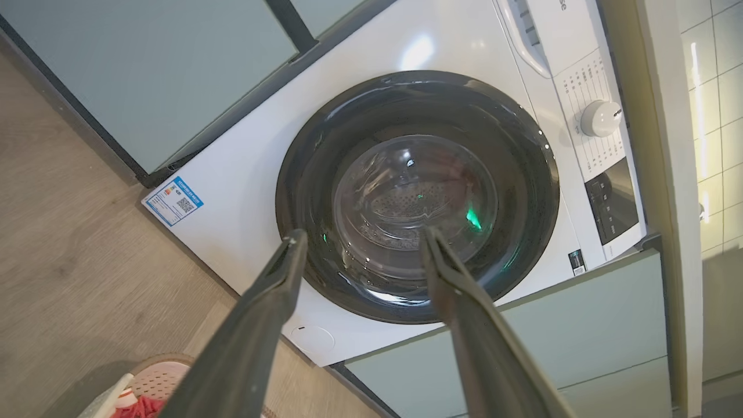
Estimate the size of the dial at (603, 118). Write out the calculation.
Real size ~ 6.1 cm
Opposite edges: (580, 116), (620, 120)
Size in the image = sqrt((620 - 580)**2 + (120 - 116)**2) = 40 px
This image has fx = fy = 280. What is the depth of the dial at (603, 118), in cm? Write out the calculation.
Distance = focal length * real size / size in the image = 280 * 6.1 / 40 = 42.7 cm
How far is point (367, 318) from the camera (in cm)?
59.5
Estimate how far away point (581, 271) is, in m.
0.571
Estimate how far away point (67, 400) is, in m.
0.353
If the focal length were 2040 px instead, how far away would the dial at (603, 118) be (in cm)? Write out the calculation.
Distance = focal length * real size / size in the image = 2040 * 6.1 / 40 = 311.1 cm
